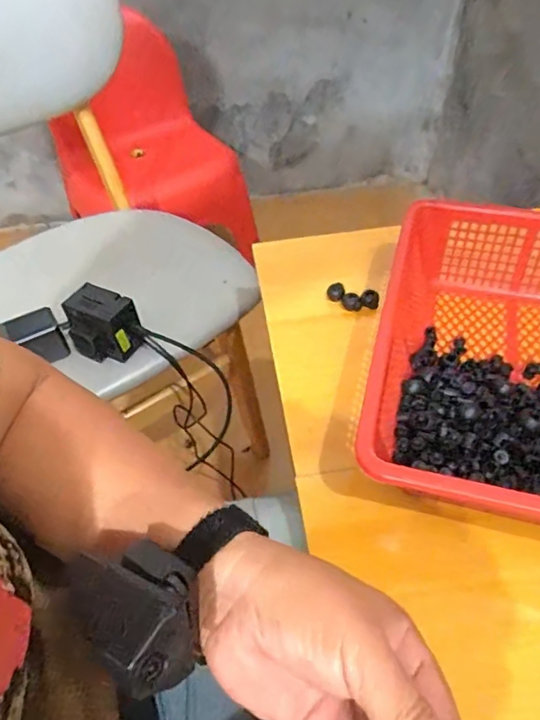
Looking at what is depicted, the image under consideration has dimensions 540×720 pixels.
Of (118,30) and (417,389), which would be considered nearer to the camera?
(417,389)

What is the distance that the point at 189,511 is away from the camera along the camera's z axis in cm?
24.1

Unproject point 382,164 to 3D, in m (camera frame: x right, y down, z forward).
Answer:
(0.340, -0.596, 1.559)

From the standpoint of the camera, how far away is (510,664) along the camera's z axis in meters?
0.291

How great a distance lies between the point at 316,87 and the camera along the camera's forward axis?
1.318 m

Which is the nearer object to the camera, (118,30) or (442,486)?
(442,486)

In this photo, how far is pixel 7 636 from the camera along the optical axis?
0.200 metres

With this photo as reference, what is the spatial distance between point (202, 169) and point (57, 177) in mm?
512

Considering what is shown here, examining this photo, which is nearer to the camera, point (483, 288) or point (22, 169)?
point (483, 288)

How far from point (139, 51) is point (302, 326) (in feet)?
2.982

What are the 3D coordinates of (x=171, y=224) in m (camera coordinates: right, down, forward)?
(-0.163, -0.223, 0.826)

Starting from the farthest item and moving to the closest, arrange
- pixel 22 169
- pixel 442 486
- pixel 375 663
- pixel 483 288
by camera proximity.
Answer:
pixel 22 169
pixel 483 288
pixel 442 486
pixel 375 663

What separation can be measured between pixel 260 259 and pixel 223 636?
1.341 feet

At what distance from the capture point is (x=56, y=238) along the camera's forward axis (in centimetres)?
83.7

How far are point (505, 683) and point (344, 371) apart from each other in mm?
243

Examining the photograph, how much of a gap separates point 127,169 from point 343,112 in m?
0.637

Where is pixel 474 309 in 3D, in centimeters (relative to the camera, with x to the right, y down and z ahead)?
(19.2, -4.8, 48.1)

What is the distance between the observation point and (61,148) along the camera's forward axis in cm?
111.4

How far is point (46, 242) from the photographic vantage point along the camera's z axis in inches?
32.97

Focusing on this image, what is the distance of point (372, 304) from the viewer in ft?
1.620

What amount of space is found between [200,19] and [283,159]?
1.322ft

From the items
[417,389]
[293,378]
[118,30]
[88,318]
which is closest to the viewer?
[417,389]

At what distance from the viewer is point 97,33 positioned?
2.378ft
